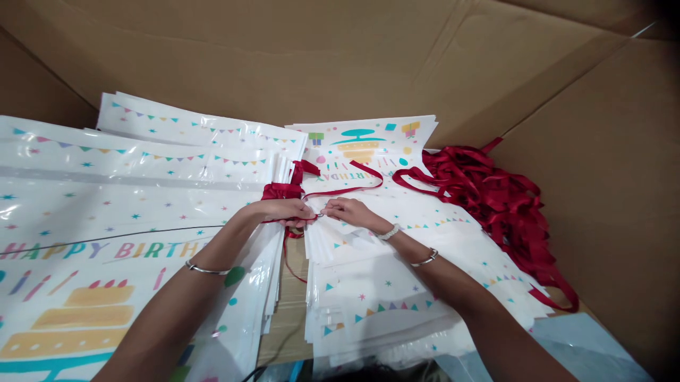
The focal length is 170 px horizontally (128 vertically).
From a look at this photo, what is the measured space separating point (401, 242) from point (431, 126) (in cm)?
43.2

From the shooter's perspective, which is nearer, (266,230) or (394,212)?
(266,230)

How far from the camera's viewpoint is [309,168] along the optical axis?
17.78 inches

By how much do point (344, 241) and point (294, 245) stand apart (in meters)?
0.113

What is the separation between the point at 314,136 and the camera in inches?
19.02

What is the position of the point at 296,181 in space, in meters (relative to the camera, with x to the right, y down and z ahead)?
(-0.104, -0.036, 0.412)

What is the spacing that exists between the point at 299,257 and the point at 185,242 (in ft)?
0.674

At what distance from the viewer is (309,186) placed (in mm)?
425

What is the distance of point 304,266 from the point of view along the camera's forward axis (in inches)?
12.82

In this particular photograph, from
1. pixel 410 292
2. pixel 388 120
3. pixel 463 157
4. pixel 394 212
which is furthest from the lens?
pixel 463 157

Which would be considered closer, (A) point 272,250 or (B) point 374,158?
(A) point 272,250

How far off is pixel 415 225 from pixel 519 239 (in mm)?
270

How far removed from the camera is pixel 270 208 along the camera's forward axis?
270mm

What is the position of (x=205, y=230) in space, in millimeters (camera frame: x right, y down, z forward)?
(-249, 95, 312)

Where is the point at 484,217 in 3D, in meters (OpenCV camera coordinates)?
(0.412, 0.095, 0.468)

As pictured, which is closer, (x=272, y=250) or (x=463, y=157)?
(x=272, y=250)

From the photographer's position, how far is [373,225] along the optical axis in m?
0.319

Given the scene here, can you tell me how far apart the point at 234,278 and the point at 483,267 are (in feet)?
1.562

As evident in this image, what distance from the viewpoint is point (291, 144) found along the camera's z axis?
403 mm

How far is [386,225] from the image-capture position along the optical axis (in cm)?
31.8

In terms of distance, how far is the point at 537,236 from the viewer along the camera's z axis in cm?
39.8

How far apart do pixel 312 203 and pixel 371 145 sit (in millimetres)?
312

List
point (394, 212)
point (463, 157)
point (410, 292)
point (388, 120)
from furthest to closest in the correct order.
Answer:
point (463, 157)
point (388, 120)
point (394, 212)
point (410, 292)
